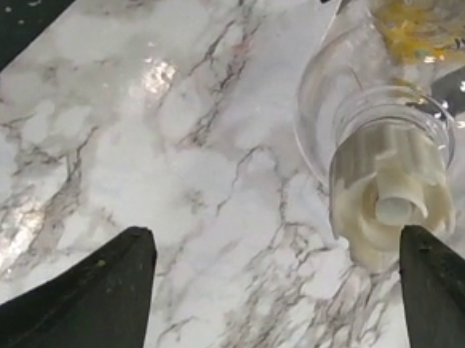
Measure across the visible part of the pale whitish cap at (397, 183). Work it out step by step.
Physical span ≈ 3.2 cm
Opposite edges: (331, 222), (441, 158)
Span in pixels = √((441 - 331)² + (222 - 158)²) = 127 px
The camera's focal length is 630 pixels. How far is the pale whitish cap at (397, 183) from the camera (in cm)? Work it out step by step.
Depth = focal length · physical span / span in pixels = 630 · 3.2 / 127 = 15.9 cm
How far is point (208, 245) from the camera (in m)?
0.430
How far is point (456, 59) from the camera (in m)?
0.187
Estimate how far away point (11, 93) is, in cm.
36.4
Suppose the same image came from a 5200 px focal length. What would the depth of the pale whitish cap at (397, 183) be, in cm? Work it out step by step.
Depth = focal length · physical span / span in pixels = 5200 · 3.2 / 127 = 131.0 cm
